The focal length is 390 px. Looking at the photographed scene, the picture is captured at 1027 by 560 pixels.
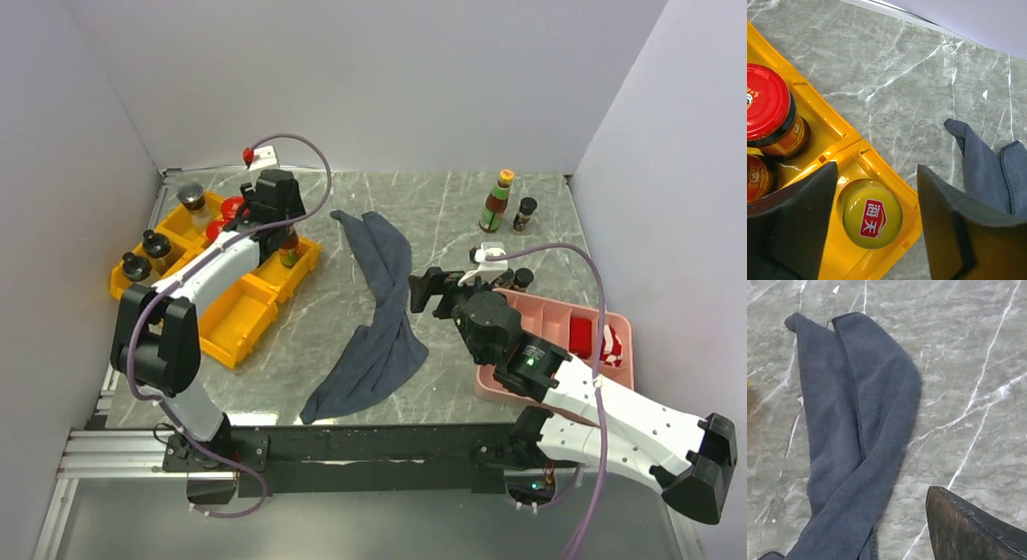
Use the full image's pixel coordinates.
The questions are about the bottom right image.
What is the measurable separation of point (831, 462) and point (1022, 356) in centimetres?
24.3

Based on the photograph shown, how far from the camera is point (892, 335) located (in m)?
0.514

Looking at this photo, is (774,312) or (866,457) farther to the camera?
(774,312)

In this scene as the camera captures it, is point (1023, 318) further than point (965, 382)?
Yes

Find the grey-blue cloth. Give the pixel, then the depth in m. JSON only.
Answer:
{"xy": [849, 458], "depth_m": 0.401}

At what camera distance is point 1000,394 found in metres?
0.440

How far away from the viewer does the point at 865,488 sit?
375 millimetres

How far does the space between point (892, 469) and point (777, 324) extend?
1.007 feet

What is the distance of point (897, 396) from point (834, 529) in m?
0.165

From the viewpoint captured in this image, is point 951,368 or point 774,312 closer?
point 951,368

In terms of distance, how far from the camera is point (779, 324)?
1.861 feet

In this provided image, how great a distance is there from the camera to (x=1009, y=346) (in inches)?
18.63

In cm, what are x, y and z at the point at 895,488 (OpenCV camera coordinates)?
(0.8, 7.0, 39.8)

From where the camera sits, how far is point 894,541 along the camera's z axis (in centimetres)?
36.9

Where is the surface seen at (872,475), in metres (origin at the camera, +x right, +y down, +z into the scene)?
(-0.015, 0.055, 0.381)

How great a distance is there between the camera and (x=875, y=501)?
0.376 metres

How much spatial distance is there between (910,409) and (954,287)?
20.7 centimetres

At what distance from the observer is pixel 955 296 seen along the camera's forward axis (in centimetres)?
53.3
